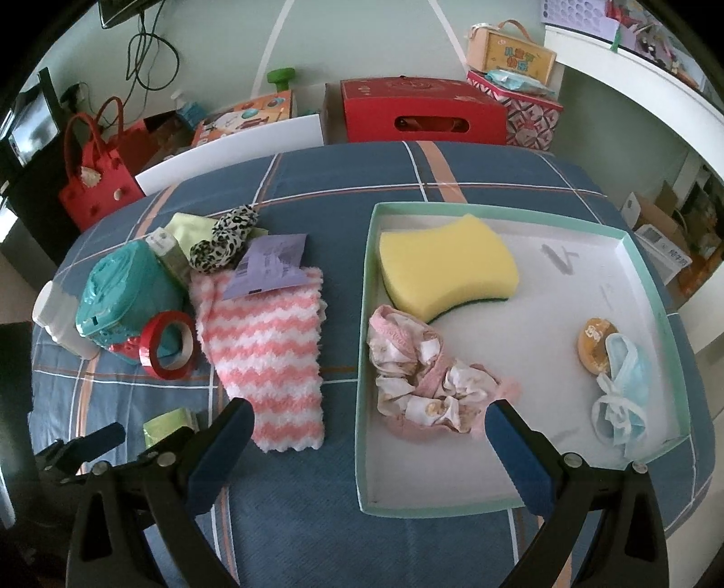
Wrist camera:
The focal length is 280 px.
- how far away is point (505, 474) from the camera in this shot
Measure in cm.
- 14.4 centimeters
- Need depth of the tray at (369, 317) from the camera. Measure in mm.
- 184 millimeters
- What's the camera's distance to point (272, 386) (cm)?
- 16.0 centimeters
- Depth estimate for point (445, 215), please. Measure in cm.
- 23.0 centimeters
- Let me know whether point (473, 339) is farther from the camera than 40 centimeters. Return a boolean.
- false
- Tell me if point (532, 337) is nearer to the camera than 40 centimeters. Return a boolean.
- true
